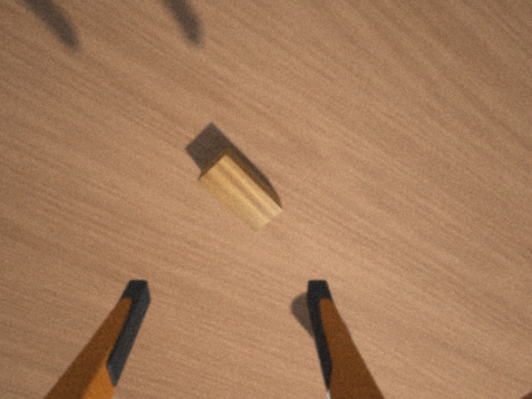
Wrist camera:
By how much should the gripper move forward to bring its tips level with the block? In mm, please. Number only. 93
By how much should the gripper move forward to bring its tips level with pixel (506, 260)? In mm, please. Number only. 120
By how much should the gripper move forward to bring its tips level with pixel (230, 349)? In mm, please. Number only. 112
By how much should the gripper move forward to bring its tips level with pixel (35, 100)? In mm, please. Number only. 112
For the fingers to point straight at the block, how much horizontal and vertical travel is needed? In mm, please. right 2, then up 2
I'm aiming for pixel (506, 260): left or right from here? right
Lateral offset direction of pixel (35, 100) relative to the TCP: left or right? left
